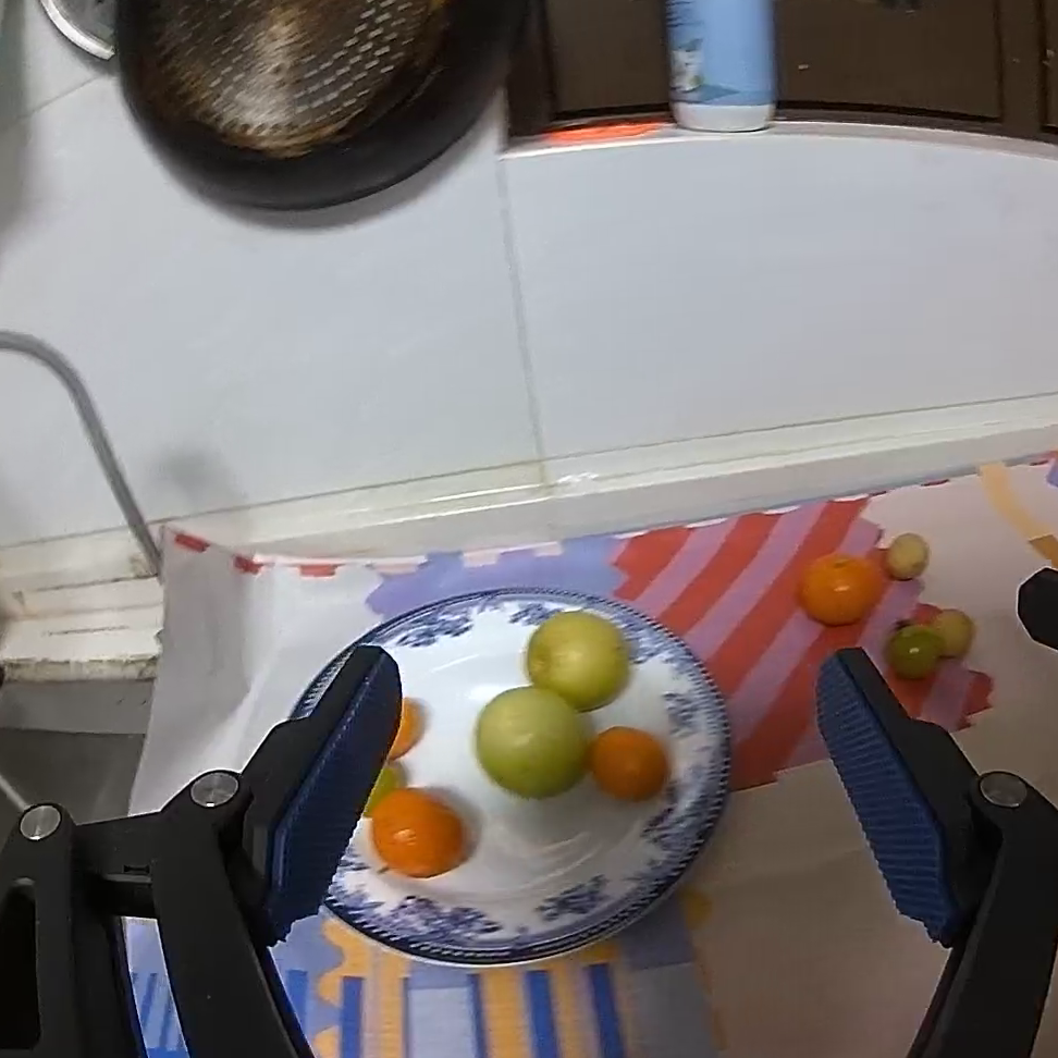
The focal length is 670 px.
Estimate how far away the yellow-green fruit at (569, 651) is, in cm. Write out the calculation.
True span ~ 4.9 cm
Edges: (535, 631), (625, 683)
Span in the image = sqrt((625 - 535)**2 + (683 - 631)**2) = 104 px
Distance from the camera = focal length * true span / span in the image = 670 * 4.9 / 104 = 31.6 cm
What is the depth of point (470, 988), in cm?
19.9
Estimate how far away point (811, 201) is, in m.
0.352
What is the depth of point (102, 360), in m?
0.334
